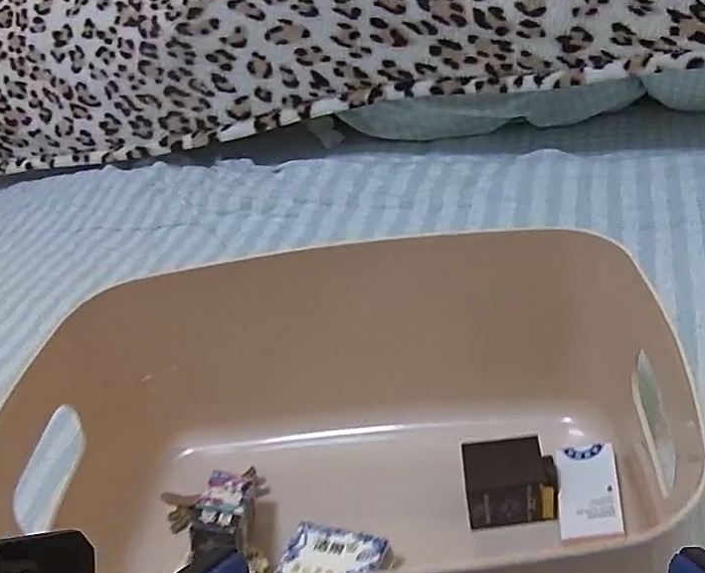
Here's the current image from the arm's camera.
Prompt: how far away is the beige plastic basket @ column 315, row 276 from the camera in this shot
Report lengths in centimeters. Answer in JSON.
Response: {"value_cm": 38.9}

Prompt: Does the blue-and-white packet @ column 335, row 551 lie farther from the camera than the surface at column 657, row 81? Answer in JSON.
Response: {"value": false}

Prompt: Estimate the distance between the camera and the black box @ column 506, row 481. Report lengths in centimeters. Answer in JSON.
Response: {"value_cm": 33.9}

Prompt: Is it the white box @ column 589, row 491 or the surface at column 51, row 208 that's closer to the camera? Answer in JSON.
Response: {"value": "white box @ column 589, row 491"}

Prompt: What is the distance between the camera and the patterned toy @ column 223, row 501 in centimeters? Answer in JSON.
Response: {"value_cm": 37.7}

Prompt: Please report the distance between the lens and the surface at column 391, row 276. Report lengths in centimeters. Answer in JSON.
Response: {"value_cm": 38.3}

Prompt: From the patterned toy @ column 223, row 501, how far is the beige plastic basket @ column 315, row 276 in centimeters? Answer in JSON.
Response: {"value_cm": 12.8}

